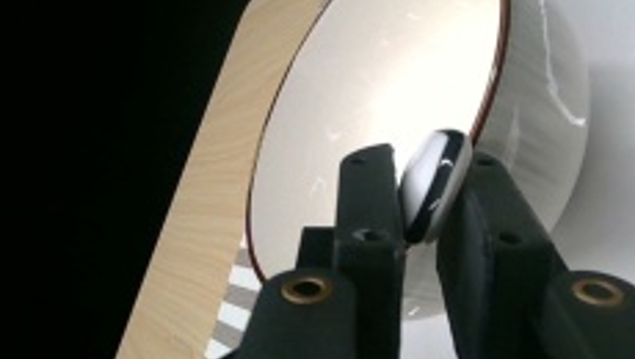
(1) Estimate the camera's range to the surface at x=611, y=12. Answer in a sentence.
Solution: Relative to the camera, the surface at x=611, y=12 sits at a depth of 18.2 cm.
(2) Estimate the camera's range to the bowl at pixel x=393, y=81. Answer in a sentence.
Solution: Relative to the camera, the bowl at pixel x=393, y=81 sits at a depth of 19.9 cm.
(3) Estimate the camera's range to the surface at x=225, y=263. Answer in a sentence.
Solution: Relative to the camera, the surface at x=225, y=263 sits at a depth of 39.5 cm.
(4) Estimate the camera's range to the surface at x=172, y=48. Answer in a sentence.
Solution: Relative to the camera, the surface at x=172, y=48 sits at a depth of 113.2 cm.
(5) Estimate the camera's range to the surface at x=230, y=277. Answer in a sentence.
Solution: Relative to the camera, the surface at x=230, y=277 sits at a depth of 38.0 cm.
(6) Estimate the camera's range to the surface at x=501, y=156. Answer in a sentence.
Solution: Relative to the camera, the surface at x=501, y=156 sits at a depth of 12.3 cm.
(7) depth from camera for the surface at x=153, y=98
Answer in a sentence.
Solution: The surface at x=153, y=98 has a depth from the camera of 112.3 cm.
